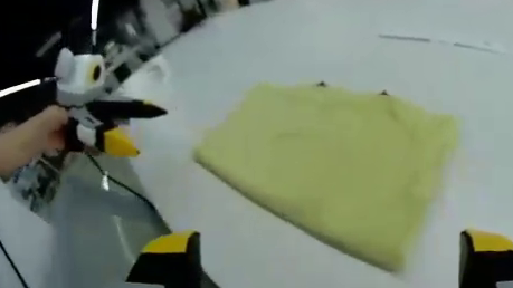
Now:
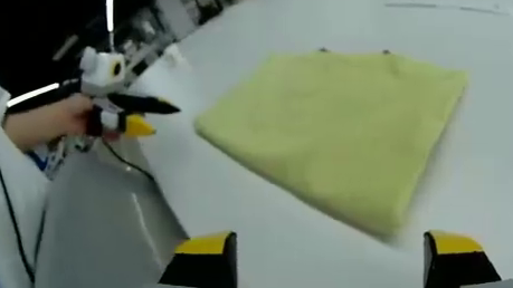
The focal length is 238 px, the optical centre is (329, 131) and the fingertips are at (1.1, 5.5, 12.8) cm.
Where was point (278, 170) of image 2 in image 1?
[282, 203]
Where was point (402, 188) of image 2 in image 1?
[406, 230]
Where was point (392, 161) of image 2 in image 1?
[397, 206]
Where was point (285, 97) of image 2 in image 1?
[284, 132]
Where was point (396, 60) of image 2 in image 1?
[394, 103]
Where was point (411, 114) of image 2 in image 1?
[411, 160]
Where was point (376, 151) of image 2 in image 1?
[381, 196]
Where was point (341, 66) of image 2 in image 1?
[340, 104]
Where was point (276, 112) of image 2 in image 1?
[278, 148]
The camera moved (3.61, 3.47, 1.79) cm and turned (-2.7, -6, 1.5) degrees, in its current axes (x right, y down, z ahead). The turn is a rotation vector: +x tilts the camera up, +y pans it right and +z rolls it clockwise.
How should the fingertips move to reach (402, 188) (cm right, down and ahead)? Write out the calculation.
Match in image 1: (406, 230)
Lens distortion: too large to triangulate
Estimated depth ≈ 16.3 cm
Right of the camera ≈ 5.3 cm
Down from the camera ≈ 4.1 cm
Offset = (right, down, depth) - fingertips = (5.3, 4.1, 16.3) - (1.1, 5.5, 12.8) = (4.2, -1.4, 3.5) cm
Would closing now pinch that exact spot? no
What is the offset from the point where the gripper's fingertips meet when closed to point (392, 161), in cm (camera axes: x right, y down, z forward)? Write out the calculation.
Match in image 1: (397, 206)
Lens distortion: too large to triangulate
Estimated depth ≈ 18.3 cm
Right of the camera ≈ 5.0 cm
Down from the camera ≈ 2.3 cm
Offset = (right, down, depth) - fingertips = (5.0, 2.3, 18.3) - (1.1, 5.5, 12.8) = (3.9, -3.2, 5.5) cm
Would closing now pinch that exact spot? no
